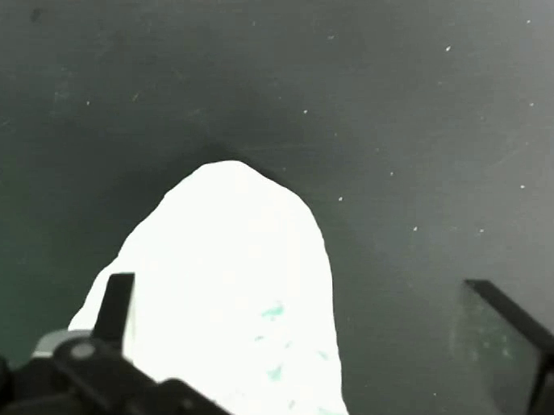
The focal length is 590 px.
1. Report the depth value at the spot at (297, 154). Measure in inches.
13.2 in.
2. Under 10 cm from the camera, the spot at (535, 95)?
No.
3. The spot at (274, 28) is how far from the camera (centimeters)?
30.2 cm.
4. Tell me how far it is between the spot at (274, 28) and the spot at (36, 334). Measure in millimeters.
291 mm.
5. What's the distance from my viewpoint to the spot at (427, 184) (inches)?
13.4 in.
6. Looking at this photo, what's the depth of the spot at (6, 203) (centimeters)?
36.9 cm.
